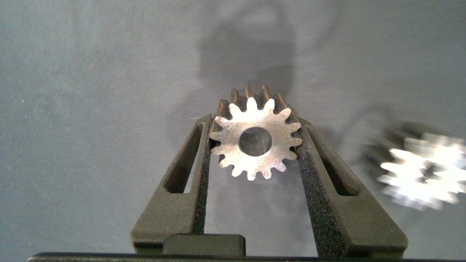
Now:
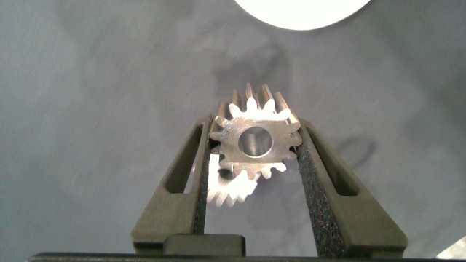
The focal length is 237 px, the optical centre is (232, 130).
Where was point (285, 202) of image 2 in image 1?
[426, 218]
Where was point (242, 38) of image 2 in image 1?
out of view
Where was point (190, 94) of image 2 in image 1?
[397, 60]
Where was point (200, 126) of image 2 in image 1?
on the gripper
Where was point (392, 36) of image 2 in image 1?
out of view
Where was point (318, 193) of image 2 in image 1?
on the gripper
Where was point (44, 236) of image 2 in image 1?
[125, 177]
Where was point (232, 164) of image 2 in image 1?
moved
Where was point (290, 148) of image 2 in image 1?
on the gripper
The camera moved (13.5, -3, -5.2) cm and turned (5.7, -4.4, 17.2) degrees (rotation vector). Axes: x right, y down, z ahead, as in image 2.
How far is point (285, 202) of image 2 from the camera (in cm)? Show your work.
Same point in image 1: (426, 218)
Lens distortion: small
Corrected for the turn = (426, 218) rotated by (-5.7, 4.4, -17.2) degrees = (489, 181)
Shift in x = 489 - 285 = 204 px
Pixels from centre = 489 - 232 = 257 px
Depth = (focal length × move right - pixels from centre × move ahead) / shift = (237 × 13.5 - 257 × (-5.2)) / 204 = (3199.5 - (-1336.4)) / 204 = 4535.9 / 204 = 22.2 cm
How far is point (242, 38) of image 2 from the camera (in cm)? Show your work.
Same point in image 1: out of view, so can't triangulate
Estimated depth ≈ 18.7 cm
